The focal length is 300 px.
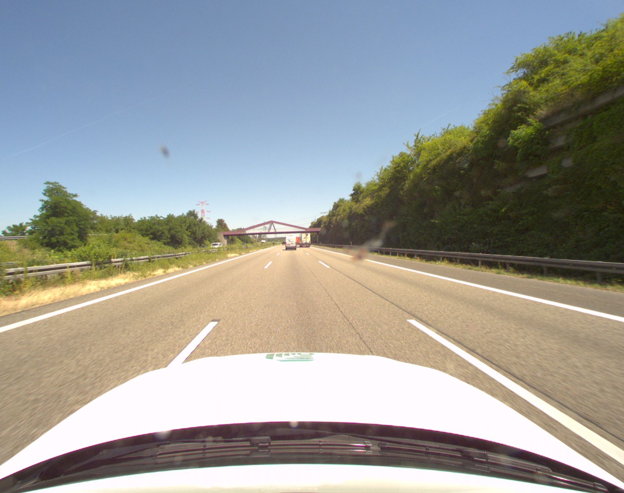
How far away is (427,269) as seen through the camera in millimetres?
15782

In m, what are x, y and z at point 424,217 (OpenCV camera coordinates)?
(10.54, -2.80, 29.77)

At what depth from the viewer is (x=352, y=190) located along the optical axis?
6473 centimetres

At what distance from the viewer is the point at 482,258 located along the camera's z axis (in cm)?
1576

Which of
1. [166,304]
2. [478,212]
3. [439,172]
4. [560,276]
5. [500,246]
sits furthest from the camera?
[439,172]

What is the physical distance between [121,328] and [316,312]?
368 cm

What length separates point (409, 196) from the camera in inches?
1332

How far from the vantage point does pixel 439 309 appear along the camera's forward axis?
678cm

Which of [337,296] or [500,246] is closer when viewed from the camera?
[337,296]

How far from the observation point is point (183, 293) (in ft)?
28.5

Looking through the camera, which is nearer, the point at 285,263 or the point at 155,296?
the point at 155,296

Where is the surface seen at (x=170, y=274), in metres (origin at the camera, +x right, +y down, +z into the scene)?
(-6.81, 1.34, 13.73)

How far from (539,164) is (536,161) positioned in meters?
0.40

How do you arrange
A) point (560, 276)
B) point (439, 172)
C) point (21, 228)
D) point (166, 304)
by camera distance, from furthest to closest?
1. point (21, 228)
2. point (439, 172)
3. point (560, 276)
4. point (166, 304)

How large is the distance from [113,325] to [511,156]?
856 inches

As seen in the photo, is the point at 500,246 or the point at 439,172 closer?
the point at 500,246

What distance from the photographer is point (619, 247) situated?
12205 millimetres

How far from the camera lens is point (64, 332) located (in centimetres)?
484

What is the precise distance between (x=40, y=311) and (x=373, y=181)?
48.1 metres

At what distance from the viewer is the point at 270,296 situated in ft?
27.1

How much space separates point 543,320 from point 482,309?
109 centimetres

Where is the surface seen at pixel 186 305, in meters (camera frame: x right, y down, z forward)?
(-3.11, 1.41, 7.11)

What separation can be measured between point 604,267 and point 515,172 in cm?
1053
